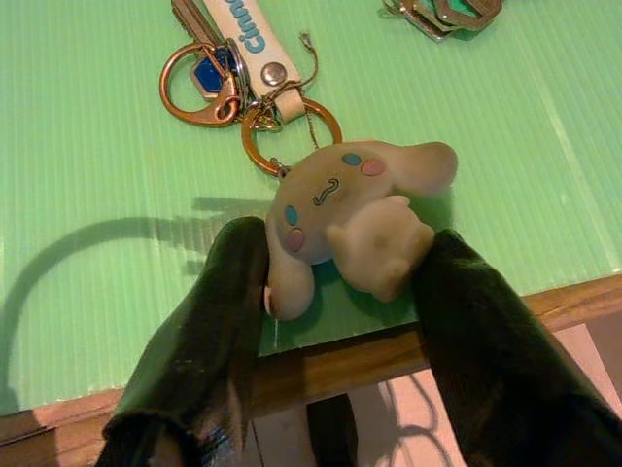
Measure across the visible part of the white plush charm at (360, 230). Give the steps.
Actual size ≈ 3.7 cm
Opposite edges: (266, 229), (432, 232)
Apparent size = sqrt((432 - 266)^2 + (232 - 229)^2) = 166 px
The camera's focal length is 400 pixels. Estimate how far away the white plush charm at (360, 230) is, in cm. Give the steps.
Depth = focal length * actual size / apparent size = 400 * 3.7 / 166 = 8.9 cm
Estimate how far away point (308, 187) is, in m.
0.09
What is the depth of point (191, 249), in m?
0.11
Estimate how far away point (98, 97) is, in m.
0.12
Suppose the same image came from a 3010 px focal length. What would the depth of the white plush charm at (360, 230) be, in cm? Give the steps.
Depth = focal length * actual size / apparent size = 3010 * 3.7 / 166 = 67.1 cm
